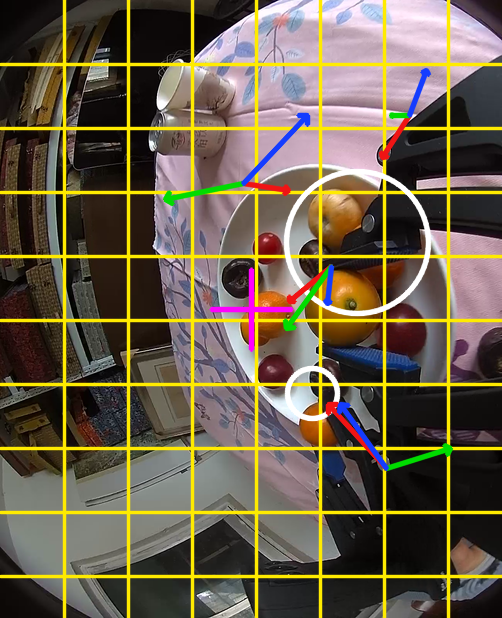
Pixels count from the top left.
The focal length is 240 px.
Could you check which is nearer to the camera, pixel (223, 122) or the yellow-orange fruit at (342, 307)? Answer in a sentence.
Between pixel (223, 122) and the yellow-orange fruit at (342, 307), the lens is nearest to the yellow-orange fruit at (342, 307).
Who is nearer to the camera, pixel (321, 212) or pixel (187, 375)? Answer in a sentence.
Of pixel (187, 375) and pixel (321, 212), the one nearer the lens is pixel (321, 212).
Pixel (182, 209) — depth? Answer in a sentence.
Judging by eye, pixel (182, 209) is 0.369 m from the camera.
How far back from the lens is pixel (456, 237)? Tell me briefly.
The photo places pixel (456, 237) at a depth of 0.122 m.
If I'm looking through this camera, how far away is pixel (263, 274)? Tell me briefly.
Looking through the camera, pixel (263, 274) is about 0.267 m away.
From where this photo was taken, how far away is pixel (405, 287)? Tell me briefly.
The range from the camera to pixel (405, 287) is 0.154 m.
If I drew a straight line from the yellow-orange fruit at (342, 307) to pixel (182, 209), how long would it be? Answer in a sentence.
A straight line from the yellow-orange fruit at (342, 307) to pixel (182, 209) would be 0.363 m long.
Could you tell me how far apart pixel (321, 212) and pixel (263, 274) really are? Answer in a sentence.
Measured point to point, pixel (321, 212) and pixel (263, 274) are 0.123 m apart.
